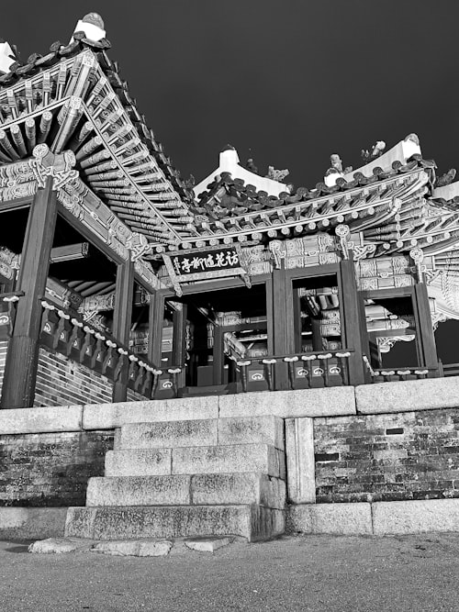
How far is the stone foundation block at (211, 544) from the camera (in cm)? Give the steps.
Edges: (185, 545), (232, 541)
Real size ≈ 37.3 cm
Apparent size = √((232 − 185)² + (545 − 541)²) = 47 px
Focal length ≈ 580 px
Distance from the camera = focal length × real size ÷ apparent size = 580 × 37.3 ÷ 47 = 460.3 cm
